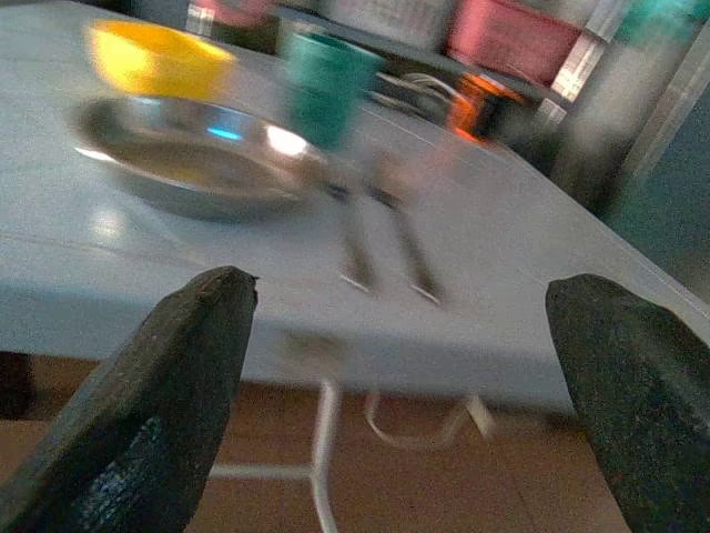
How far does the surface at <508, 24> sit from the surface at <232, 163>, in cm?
roughly 73.9 centimetres

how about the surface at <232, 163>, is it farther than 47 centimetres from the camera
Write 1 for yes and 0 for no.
0

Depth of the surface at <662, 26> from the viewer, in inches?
roughly 33.1 inches

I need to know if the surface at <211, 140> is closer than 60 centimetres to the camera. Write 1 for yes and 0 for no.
1

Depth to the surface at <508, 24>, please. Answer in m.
roughly 0.854 metres

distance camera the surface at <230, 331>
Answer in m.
roughly 0.085 metres

